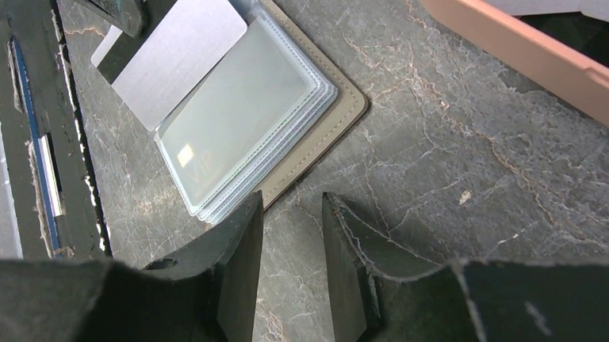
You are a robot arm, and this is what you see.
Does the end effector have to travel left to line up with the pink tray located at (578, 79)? no
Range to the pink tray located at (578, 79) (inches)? approximately 3.2 in
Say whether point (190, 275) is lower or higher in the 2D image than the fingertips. lower
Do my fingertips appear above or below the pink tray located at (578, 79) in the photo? below
